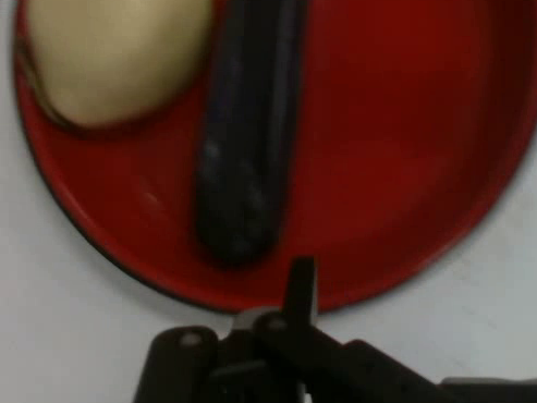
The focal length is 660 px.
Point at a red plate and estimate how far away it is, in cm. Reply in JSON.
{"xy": [429, 44], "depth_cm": 31.1}
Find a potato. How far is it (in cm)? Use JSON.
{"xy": [120, 2], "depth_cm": 27.7}
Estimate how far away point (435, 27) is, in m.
0.31
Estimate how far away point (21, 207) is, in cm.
33.6
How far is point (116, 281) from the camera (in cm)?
32.6
